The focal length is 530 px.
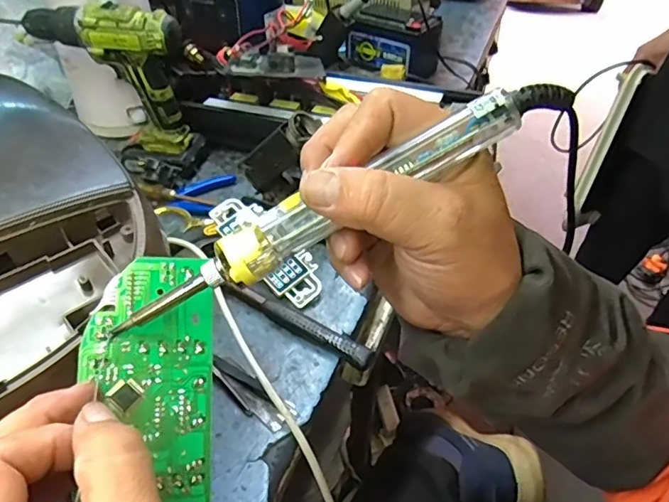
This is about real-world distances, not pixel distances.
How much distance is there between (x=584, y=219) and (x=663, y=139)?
0.261 metres

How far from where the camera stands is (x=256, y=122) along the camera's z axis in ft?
2.445

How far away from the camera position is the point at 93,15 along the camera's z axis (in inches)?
24.64

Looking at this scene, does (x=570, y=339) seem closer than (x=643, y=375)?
Yes

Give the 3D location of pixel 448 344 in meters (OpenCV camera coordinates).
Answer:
(0.058, 0.048, 0.272)

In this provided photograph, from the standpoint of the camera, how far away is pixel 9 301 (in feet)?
0.945

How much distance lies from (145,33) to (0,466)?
1.822 feet

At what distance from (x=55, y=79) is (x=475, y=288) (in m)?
0.870

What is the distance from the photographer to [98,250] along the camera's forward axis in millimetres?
310

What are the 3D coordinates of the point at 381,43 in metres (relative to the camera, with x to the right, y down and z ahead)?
(0.084, -0.374, 0.960)

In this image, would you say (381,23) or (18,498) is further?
(381,23)

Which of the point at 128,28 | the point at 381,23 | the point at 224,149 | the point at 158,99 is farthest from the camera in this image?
the point at 381,23

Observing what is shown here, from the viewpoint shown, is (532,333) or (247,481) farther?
(247,481)

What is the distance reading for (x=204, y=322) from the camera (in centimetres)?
27.9

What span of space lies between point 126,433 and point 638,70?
1.156 metres

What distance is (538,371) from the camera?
0.866ft

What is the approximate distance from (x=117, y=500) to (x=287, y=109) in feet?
2.191

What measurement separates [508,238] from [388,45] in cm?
79.4

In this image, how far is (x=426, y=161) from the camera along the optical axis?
0.236m

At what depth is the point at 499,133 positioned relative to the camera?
237mm

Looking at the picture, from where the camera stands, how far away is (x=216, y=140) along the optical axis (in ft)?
2.605

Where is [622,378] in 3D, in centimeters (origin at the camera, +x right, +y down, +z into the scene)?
(15.8, 7.0, 29.1)

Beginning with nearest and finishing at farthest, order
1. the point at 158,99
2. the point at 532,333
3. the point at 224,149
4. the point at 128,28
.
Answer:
the point at 532,333 → the point at 128,28 → the point at 158,99 → the point at 224,149
